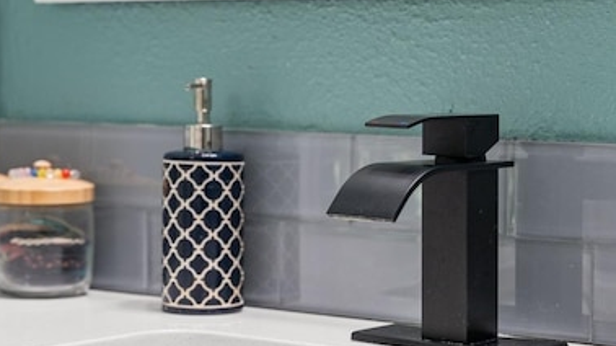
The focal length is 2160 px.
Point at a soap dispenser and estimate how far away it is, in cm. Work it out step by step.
Position in the image: (202, 217)
Edges: (201, 312), (202, 79)
Size in pixels = √((202 - 201)² + (312 - 79)²) = 233 px
Physical size ≈ 18.0 cm
Distance from the camera = focal length · physical size / size in pixels = 2160 · 18.0 / 233 = 166.9 cm
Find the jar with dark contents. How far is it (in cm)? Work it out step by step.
Position in the image: (43, 232)
Edges: (41, 296), (44, 162)
Size in pixels = √((44 - 41)² + (296 - 162)²) = 134 px
Physical size ≈ 10.9 cm
Distance from the camera = focal length · physical size / size in pixels = 2160 · 10.9 / 134 = 175.7 cm
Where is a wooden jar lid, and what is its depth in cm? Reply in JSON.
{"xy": [43, 191], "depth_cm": 174.1}
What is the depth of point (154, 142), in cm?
179.2
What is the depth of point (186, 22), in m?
1.781
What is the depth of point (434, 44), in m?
1.634
